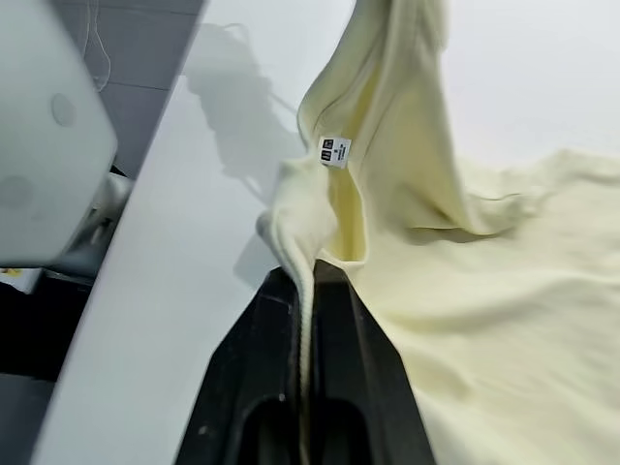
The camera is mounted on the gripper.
> What width must the gripper clear to close on the small sewn label at [334, 149] in millimeters?
14mm.
> In this picture, how far from the camera is the small sewn label at [334, 149] in millimeters?
138mm.
